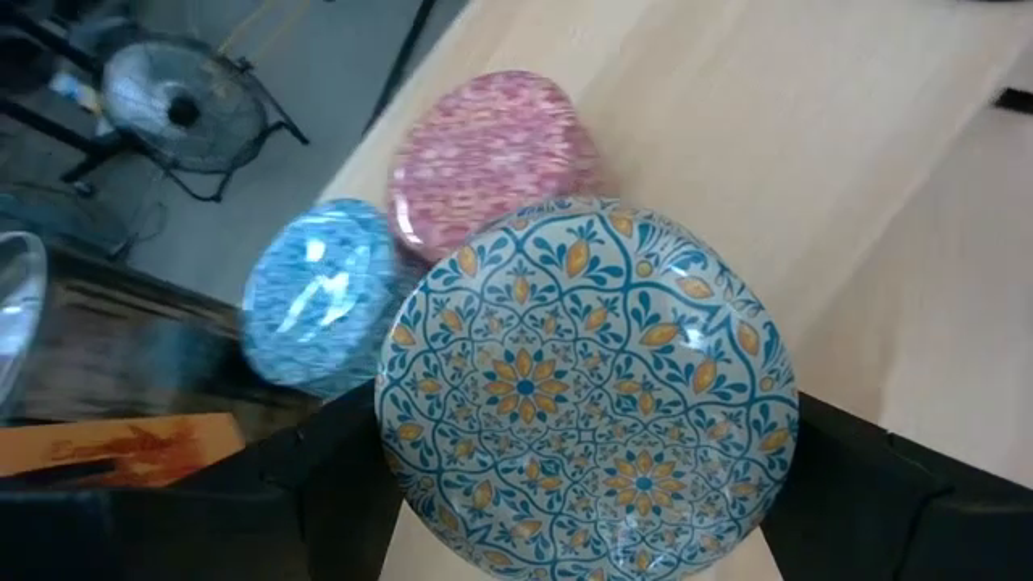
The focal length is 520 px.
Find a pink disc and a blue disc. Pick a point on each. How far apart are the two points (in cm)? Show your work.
Pink disc: pixel (486, 154), depth ≈ 14.0 cm
Blue disc: pixel (325, 299), depth ≈ 14.8 cm
Offset across the image ≈ 6.1 cm
Depth offset = 14.8 − 14.0 = 0.8 cm
Total distance = √(offset across the image² + depth offset²) = √(6.1² + 0.8²) = 6.2 cm
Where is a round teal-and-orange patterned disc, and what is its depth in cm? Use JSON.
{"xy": [589, 388], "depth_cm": 7.6}
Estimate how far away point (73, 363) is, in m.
0.124
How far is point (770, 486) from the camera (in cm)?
7.6
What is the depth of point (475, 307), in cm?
7.5
